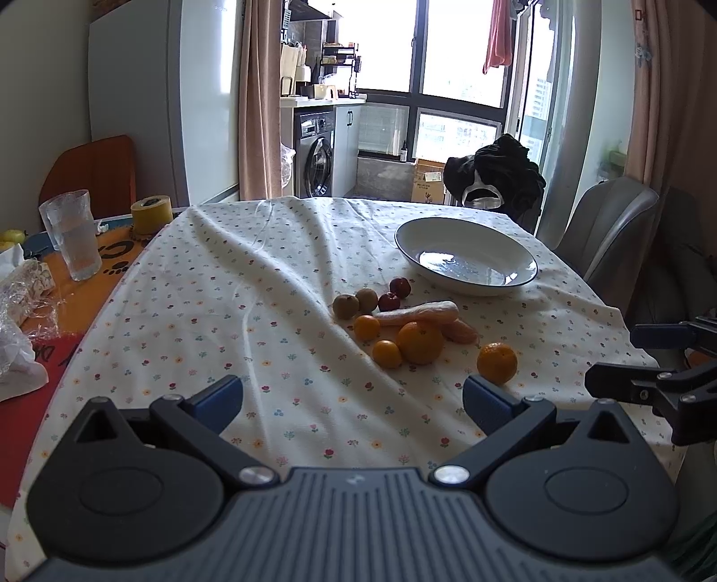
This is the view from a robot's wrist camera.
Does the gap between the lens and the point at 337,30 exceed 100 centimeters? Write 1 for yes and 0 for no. 1
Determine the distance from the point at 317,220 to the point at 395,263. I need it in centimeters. 16.8 centimeters
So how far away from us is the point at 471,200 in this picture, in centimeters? 132.4 centimeters
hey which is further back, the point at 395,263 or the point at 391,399 the point at 395,263
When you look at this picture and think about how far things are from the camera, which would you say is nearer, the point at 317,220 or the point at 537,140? the point at 317,220
